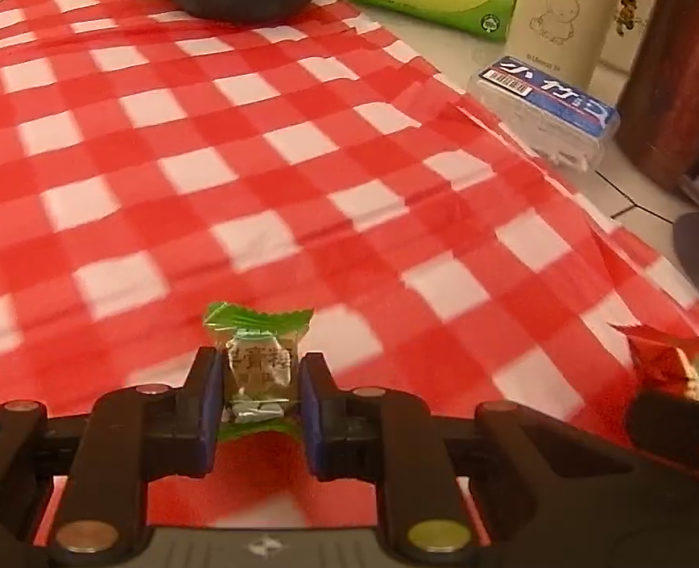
[request] Tell which is farther away: point (450, 242) or point (685, 455).
[reply] point (450, 242)
[request] Calculate the distance from point (450, 242) to point (364, 304). I need it in mm.
[reply] around 56 mm
[request] Estimate how far from the lens point (405, 91) is. I need it in mm.
[reply] around 334 mm
[request] Need the closer of point (29, 557) and point (364, 304) to the camera.
[reply] point (29, 557)
[request] From the camera's viewpoint, is point (258, 84) closer in than point (122, 324)? Yes or no?
[reply] no
